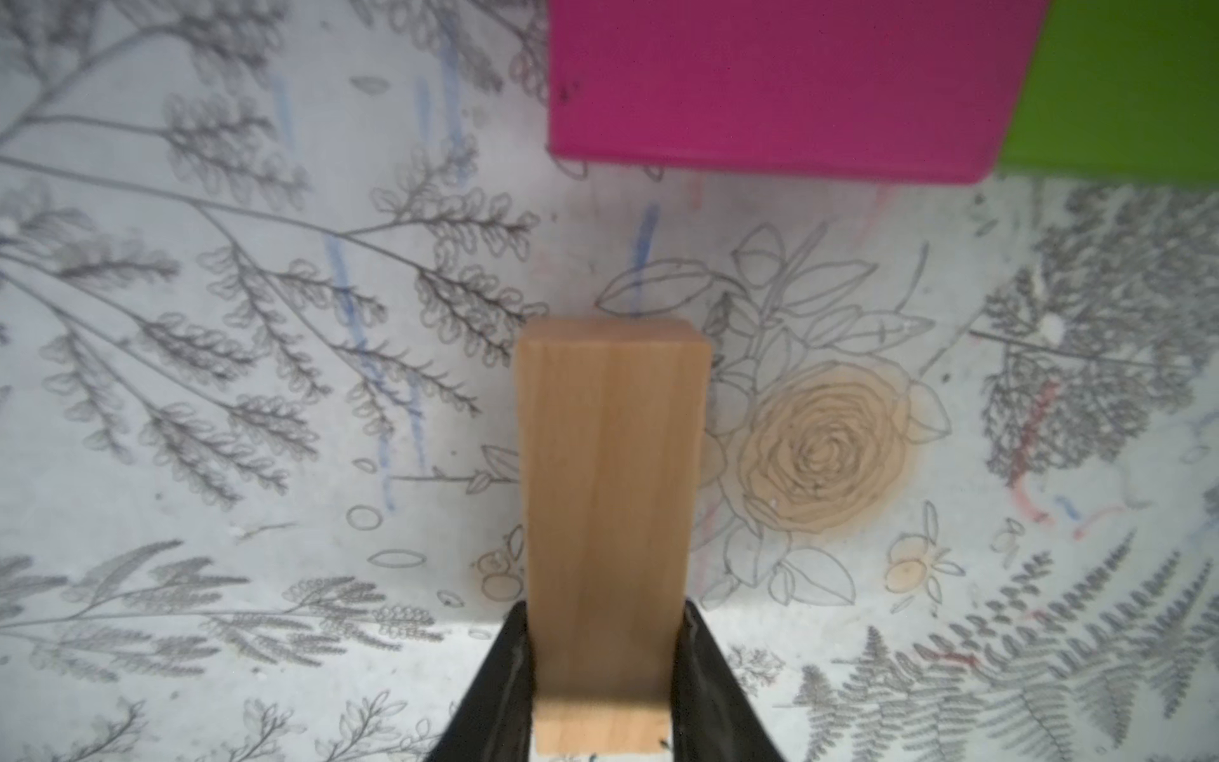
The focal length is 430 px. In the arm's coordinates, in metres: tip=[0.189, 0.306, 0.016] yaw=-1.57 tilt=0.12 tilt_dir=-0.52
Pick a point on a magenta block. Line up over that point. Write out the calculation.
Magenta block: at (778, 86)
Spot straight below the gripper: (606, 624)
Offset right in the picture: about 0.021 m
Offset up in the picture: about 0.095 m
Picture right, in the arm's axes = (cos(yaw), sin(yaw)) = (cos(-1.57), sin(-1.57)) = (0.001, -1.000)
Picture up, in the arm's axes = (-sin(yaw), cos(yaw)) = (1.000, 0.001)
Move = offset right * picture right + offset up * picture up = 0.021 * (0.001, -1.000) + 0.095 * (1.000, 0.001) = (0.095, -0.021) m
Target = tip + move = (0.189, 0.306) + (0.095, -0.021) = (0.284, 0.285) m
Length of the move = sqrt(0.095^2 + (-0.021)^2) = 0.097 m
Lined up before moving (within 0.02 m)? 0.097 >= 0.02, so no
